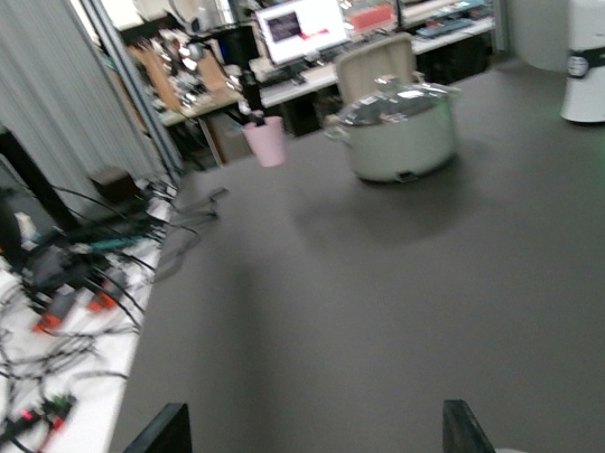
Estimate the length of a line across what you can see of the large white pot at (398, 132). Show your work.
True size ≈ 20.9 cm
Edge pixels: (390, 180), (394, 79)
Apparent size = √((394 - 390)² + (180 - 79)²) = 101 px
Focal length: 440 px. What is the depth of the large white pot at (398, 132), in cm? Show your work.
Depth = focal length · true size / apparent size = 440 · 20.9 / 101 = 91.0 cm
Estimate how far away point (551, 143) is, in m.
0.869
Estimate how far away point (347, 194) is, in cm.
94.6
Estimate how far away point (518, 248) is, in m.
0.612
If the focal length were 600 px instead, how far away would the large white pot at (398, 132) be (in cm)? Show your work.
Depth = focal length · true size / apparent size = 600 · 20.9 / 101 = 124.2 cm
